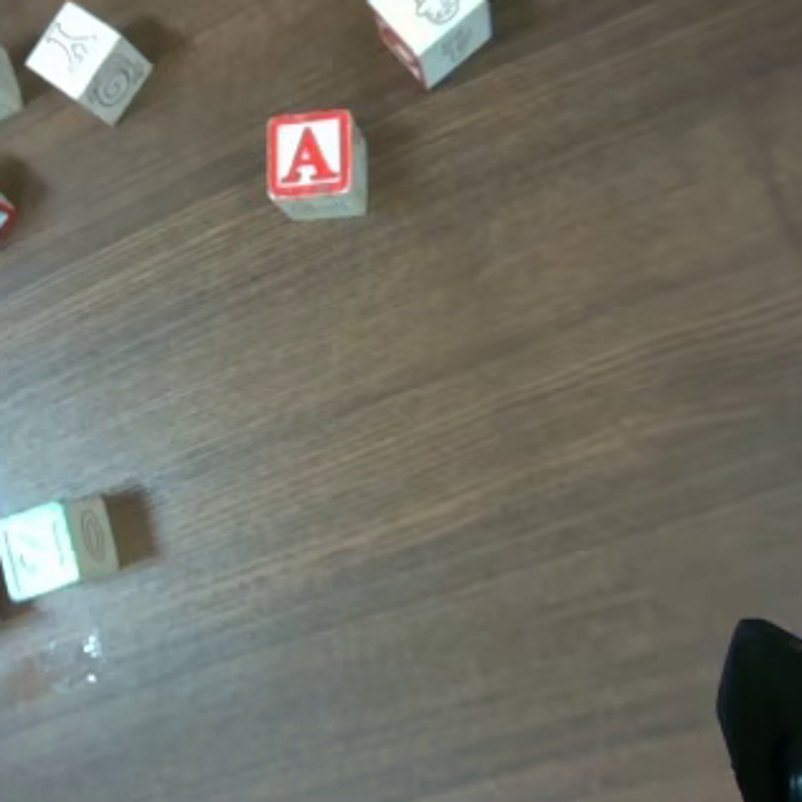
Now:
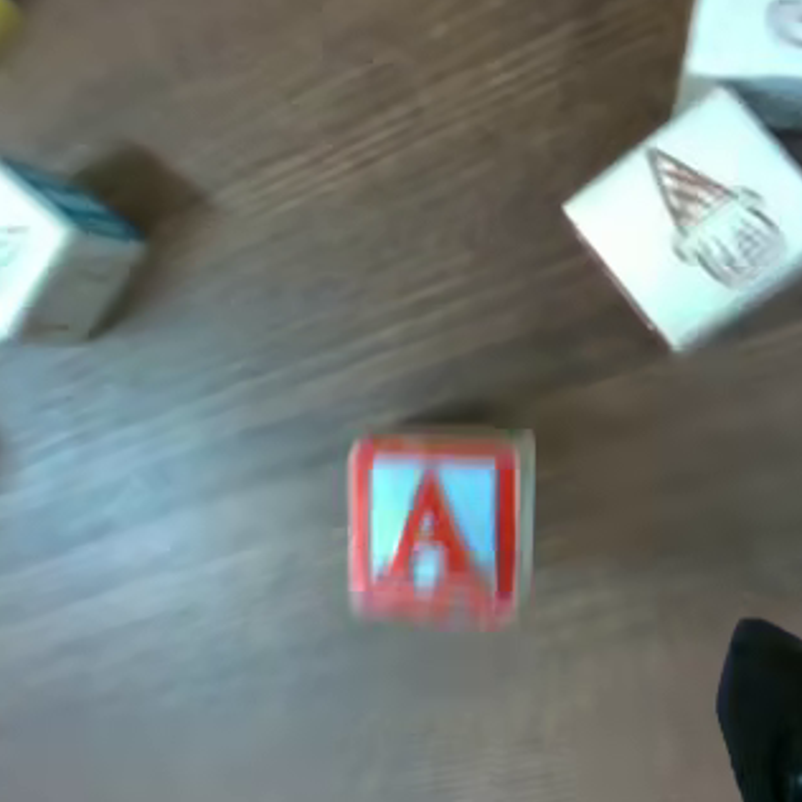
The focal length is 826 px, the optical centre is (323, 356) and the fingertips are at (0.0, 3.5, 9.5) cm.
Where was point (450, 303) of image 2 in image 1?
[320, 83]
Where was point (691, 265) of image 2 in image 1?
[422, 18]
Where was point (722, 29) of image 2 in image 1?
out of view
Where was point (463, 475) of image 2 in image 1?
[322, 127]
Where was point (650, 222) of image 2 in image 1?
[405, 2]
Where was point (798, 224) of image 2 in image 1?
out of view
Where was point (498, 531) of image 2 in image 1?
[340, 152]
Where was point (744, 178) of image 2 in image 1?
out of view
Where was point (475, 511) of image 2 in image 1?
[329, 143]
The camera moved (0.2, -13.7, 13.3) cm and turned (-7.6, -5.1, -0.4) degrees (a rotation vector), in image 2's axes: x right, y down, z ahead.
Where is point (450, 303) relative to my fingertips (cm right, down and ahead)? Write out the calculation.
In image 1: (320, 83)
Lens distortion: small
With the camera's turn undone = (320, 83) rotated by (7.6, 5.1, 0.4) degrees = (398, -46)
Shift in y = -46 - 303 = -349 px
Pixels from centre = -46 - 356 = -402 px
Depth = (focal length · move down - pixels from centre · move ahead) / shift = (826 · (-13.7) - (-402) · 13.3) / (-349) = (-11316.2 - (-5346.6)) / (-349) = -5969.6 / (-349) = 17.1 cm
Right of the camera = (x - centre x) · depth / focal length = (450 - 323) · 17.1 / 826 = 2.6 cm
Down from the camera = (y - centre y) · depth / focal length = (303 - 356) · 17.1 / 826 = -1.1 cm
Offset = (right, down, depth) - fingertips = (2.6, -1.1, 17.1) - (0.0, 3.5, 9.5) = (2.6, -4.6, 7.6) cm
If I closed now, would that point be between the fingertips? no
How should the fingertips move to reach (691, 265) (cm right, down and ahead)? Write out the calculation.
In image 1: (422, 18)
Lens distortion: small
With the camera's turn undone = (422, 18) rotated by (7.6, 5.1, 0.4) degrees = (510, -124)
Shift in y = -124 - 265 = -389 px
Pixels from centre = -124 - 356 = -480 px
Depth = (focal length · move down - pixels from centre · move ahead) / shift = (826 · (-13.7) - (-480) · 13.3) / (-389) = (-11316.2 - (-6384)) / (-389) = -4932.2 / (-389) = 12.7 cm
Right of the camera = (x - centre x) · depth / focal length = (691 - 323) · 12.7 / 826 = 5.7 cm
Down from the camera = (y - centre y) · depth / focal length = (265 - 356) · 12.7 / 826 = -1.4 cm
Offset = (right, down, depth) - fingertips = (5.7, -1.4, 12.7) - (0.0, 3.5, 9.5) = (5.7, -4.9, 3.2) cm
If I closed now, would that point be between the fingertips? no
